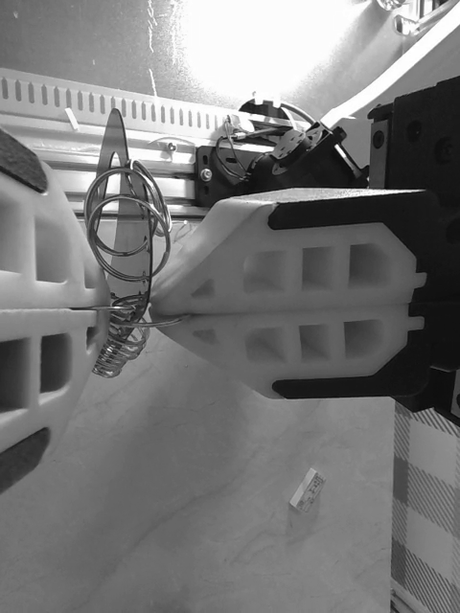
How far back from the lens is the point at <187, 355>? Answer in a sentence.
The point at <187, 355> lies at roughly 18.1 in from the camera.
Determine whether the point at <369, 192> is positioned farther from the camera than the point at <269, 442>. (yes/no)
no
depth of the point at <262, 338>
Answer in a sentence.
The distance between the camera and the point at <262, 338> comes out to 4.0 in.
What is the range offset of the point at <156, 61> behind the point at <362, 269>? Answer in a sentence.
Along the optical axis, the point at <156, 61> is offset behind the point at <362, 269> by 12.7 in.
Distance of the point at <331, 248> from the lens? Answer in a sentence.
Seen from the camera, the point at <331, 248> lies at a depth of 3.4 in.
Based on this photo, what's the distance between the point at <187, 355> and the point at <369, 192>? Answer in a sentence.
The point at <187, 355> and the point at <369, 192> are 15.5 in apart.
